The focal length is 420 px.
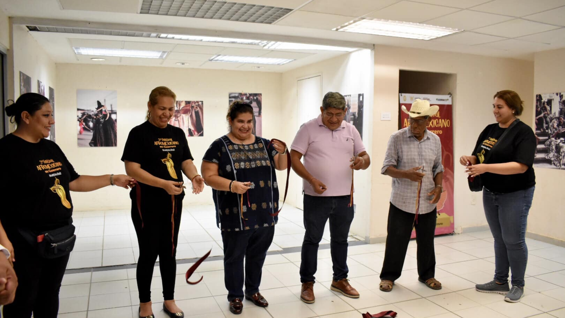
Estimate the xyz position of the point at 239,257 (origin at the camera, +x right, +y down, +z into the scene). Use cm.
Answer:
(-32, 74, 319)

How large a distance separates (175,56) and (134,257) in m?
3.22

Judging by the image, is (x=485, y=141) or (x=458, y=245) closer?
(x=485, y=141)

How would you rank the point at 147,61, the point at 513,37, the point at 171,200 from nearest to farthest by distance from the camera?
1. the point at 171,200
2. the point at 513,37
3. the point at 147,61

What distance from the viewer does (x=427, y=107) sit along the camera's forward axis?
3.55 metres

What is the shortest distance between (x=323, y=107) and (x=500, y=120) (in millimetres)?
1508

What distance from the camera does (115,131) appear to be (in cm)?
761

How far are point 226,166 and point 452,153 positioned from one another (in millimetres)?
4027

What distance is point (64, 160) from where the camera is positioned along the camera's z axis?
7.97 ft

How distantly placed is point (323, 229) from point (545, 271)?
267 cm

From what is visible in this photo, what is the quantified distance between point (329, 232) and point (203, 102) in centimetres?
365

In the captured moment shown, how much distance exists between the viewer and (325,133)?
351 centimetres

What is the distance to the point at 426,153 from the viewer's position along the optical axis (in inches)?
144

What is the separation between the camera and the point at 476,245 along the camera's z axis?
5445 mm

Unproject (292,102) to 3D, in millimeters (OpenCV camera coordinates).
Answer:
(197, -1063, 8016)

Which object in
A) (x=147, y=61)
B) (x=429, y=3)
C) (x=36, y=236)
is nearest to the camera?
(x=36, y=236)

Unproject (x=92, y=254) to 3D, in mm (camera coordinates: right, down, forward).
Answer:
(-2184, 1100, 4895)

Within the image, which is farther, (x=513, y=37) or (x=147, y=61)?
(x=147, y=61)

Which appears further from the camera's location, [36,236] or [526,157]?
[526,157]

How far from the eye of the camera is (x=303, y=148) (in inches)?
138

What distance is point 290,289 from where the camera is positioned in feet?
12.6

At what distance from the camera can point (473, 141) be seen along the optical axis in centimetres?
613

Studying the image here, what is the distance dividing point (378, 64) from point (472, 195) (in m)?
2.42
